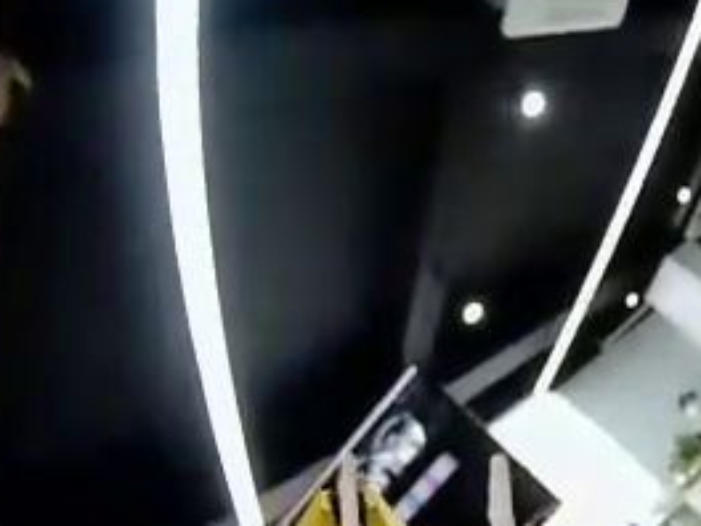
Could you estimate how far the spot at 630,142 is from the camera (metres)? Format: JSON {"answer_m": 3.815}
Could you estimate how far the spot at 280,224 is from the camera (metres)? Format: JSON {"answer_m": 2.572}
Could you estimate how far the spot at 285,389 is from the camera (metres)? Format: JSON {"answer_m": 3.324}
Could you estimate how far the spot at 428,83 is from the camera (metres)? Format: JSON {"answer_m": 2.517}
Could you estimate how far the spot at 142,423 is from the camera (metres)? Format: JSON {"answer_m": 2.770}
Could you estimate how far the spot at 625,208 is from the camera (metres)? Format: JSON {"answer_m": 4.247}
